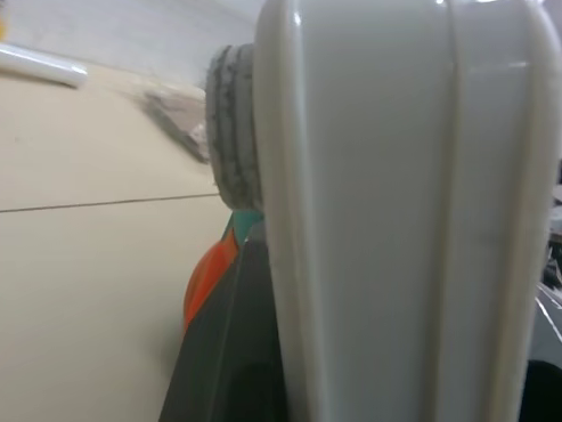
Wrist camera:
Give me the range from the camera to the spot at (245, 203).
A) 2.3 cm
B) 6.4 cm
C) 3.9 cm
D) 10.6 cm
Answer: B
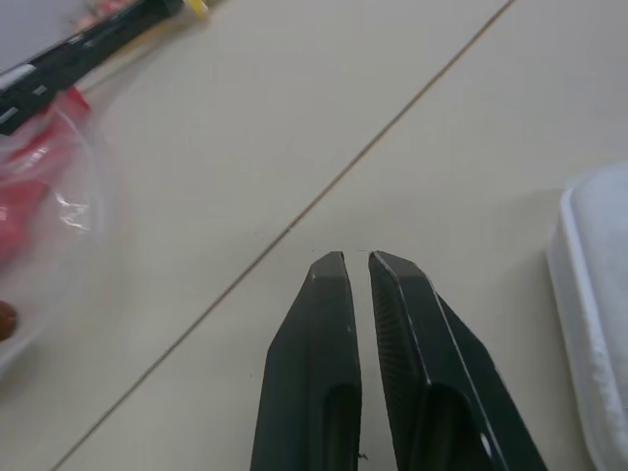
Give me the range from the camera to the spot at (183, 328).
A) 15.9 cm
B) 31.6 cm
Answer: A
